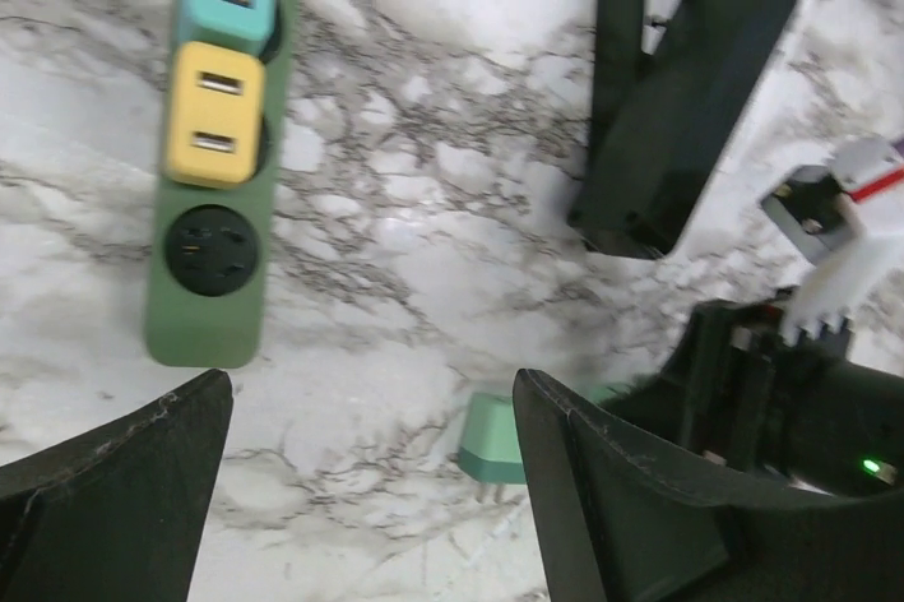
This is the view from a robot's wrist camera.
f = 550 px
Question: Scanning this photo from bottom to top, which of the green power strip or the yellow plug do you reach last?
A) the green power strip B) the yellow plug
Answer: B

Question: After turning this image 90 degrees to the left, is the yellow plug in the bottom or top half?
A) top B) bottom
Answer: B

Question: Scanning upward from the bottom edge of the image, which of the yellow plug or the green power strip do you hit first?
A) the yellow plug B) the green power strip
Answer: B

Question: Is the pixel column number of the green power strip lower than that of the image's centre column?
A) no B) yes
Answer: B

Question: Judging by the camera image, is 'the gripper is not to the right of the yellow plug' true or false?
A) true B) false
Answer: B

